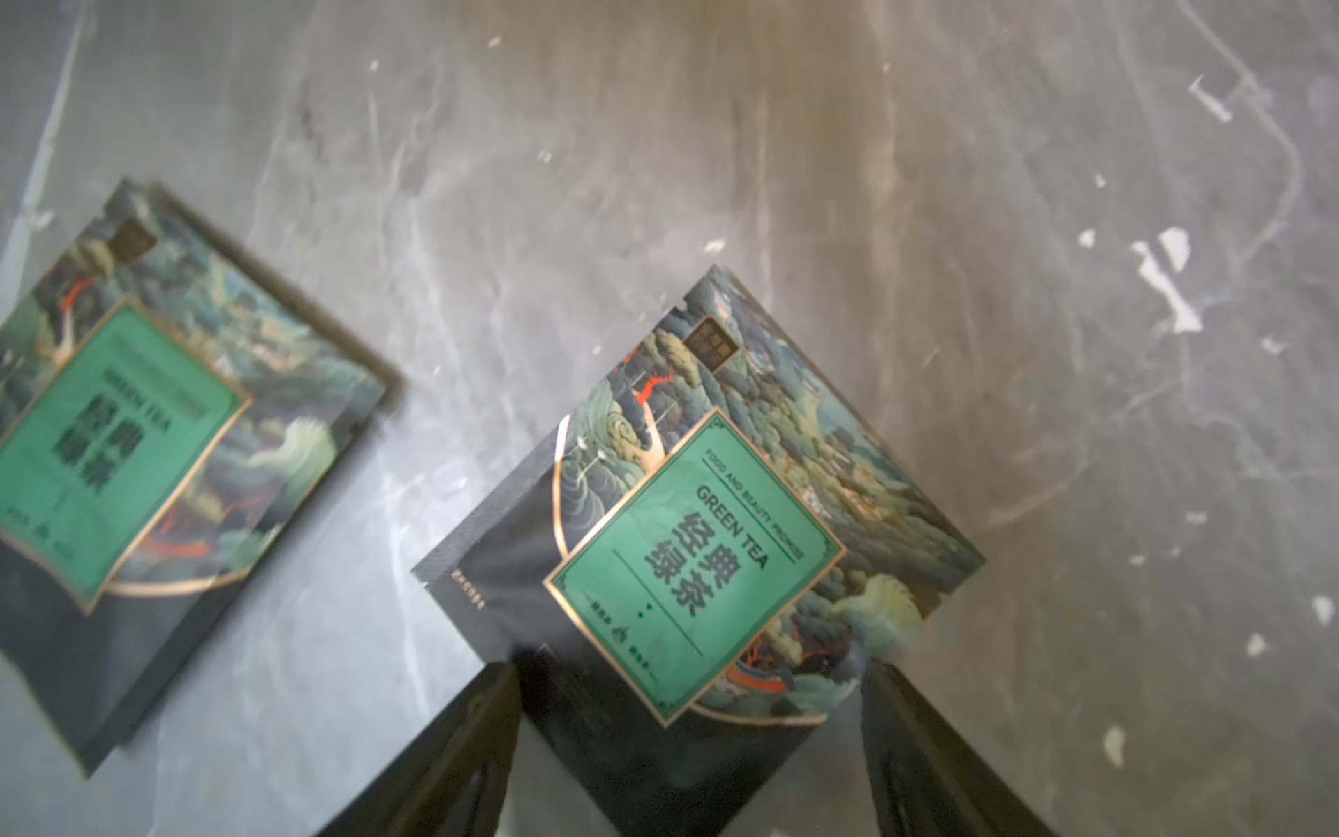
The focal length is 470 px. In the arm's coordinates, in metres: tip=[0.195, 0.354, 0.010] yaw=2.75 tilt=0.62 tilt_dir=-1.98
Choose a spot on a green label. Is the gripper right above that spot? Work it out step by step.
Green label: at (704, 553)
Going straight down, the gripper lands at: (686, 681)
Offset right in the picture ~ 0.004 m
Offset up in the picture ~ 0.025 m
Picture right, in the arm's axes = (cos(yaw), sin(yaw)) = (cos(2.75), sin(2.75)) = (-0.924, 0.382)
Picture up, in the arm's axes = (-sin(yaw), cos(yaw)) = (-0.382, -0.924)
Move = offset right * picture right + offset up * picture up = 0.004 * (-0.924, 0.382) + 0.025 * (-0.382, -0.924) = (-0.013, -0.022) m
New position = tip + move = (0.195, 0.354) + (-0.013, -0.022) = (0.182, 0.332) m
Distance to move = sqrt((-0.013)**2 + (-0.022)**2) = 0.026 m
Lined up (within 0.02 m)? 0.026 >= 0.02, so no
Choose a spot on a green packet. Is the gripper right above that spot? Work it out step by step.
Green packet: at (183, 408)
Going straight down, the gripper lands at: (686, 681)
Offset right in the picture ~ -0.108 m
Offset up in the picture ~ 0.053 m
Picture right, in the arm's axes = (cos(yaw), sin(yaw)) = (cos(2.75), sin(2.75)) = (-0.924, 0.382)
Picture up, in the arm's axes = (-sin(yaw), cos(yaw)) = (-0.382, -0.924)
Move = offset right * picture right + offset up * picture up = -0.108 * (-0.924, 0.382) + 0.053 * (-0.382, -0.924) = (0.080, -0.090) m
New position = tip + move = (0.195, 0.354) + (0.080, -0.090) = (0.275, 0.264) m
Distance to move = sqrt(0.080**2 + (-0.090)**2) = 0.120 m
Lined up (within 0.02 m)? 0.120 >= 0.02, so no
